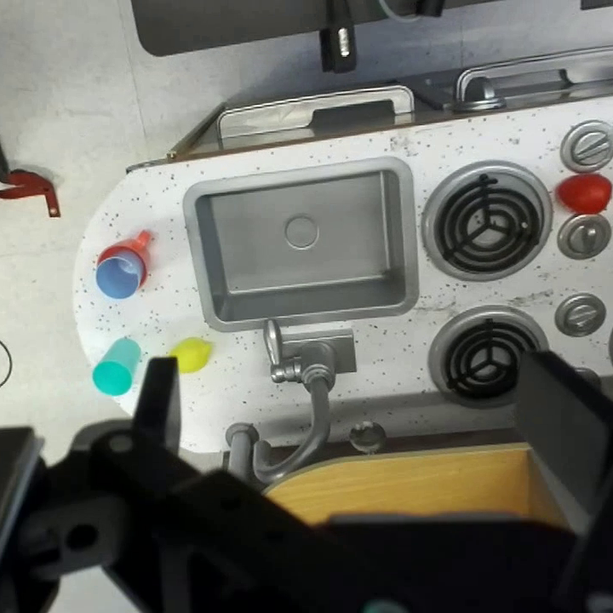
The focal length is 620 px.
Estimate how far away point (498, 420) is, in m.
0.757
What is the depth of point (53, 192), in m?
1.276
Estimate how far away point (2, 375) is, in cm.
146.1
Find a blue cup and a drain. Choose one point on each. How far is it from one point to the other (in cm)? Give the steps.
Blue cup: pixel (113, 371), depth ~ 70.9 cm
Drain: pixel (302, 231), depth ~ 76.1 cm
Gap across the image ~ 27.5 cm
Depth gap = 76.1 - 70.9 = 5.2 cm
Total distance = sqrt(gap across the image**2 + depth gap**2) = sqrt(27.5**2 + 5.2**2) = 28.0 cm
